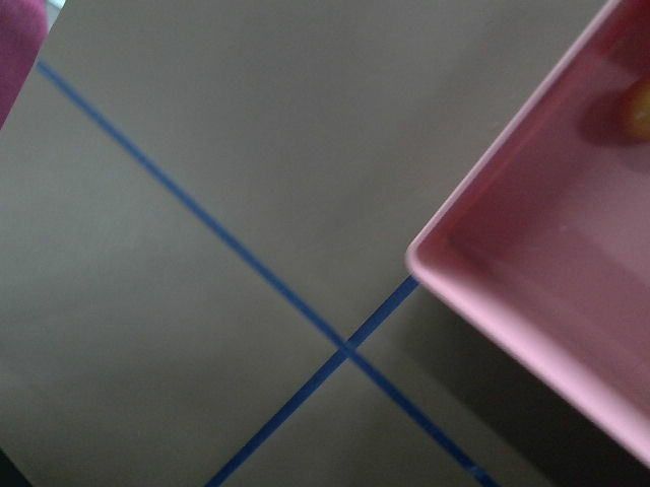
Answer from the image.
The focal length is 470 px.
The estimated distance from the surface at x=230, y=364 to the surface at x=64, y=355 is 0.20 metres.
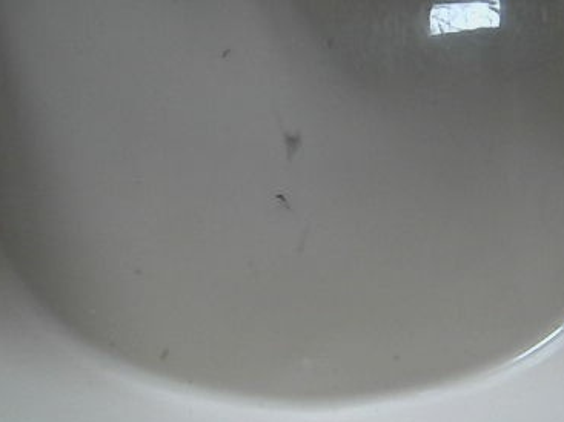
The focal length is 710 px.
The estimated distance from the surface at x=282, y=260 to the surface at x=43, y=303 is 0.07 metres.
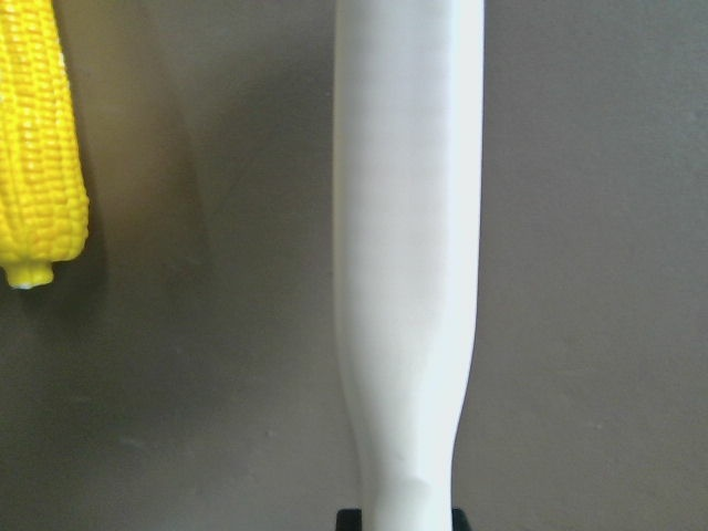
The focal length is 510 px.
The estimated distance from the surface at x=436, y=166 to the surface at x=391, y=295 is 0.03 metres.
